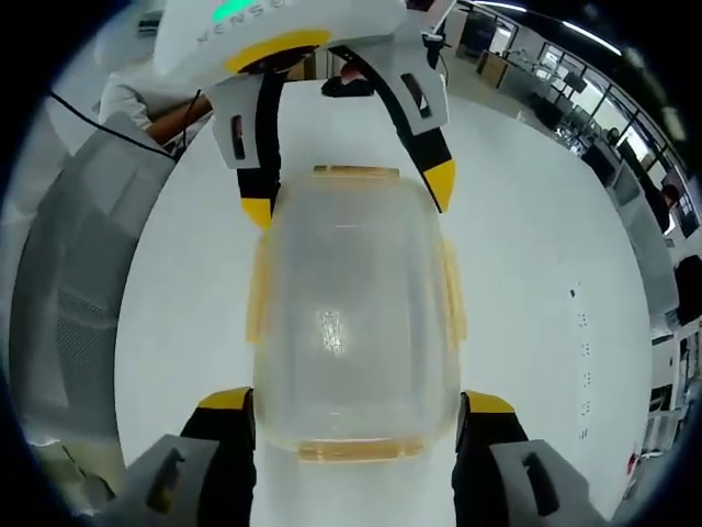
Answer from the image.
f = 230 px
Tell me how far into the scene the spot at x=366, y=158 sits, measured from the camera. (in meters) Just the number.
0.265

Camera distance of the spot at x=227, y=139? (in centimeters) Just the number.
10.7

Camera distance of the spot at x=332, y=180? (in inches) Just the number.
7.6

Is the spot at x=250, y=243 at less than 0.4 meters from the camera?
Yes

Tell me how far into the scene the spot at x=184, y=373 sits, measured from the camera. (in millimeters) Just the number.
161

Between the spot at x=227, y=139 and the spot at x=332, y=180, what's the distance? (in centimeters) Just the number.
10.4

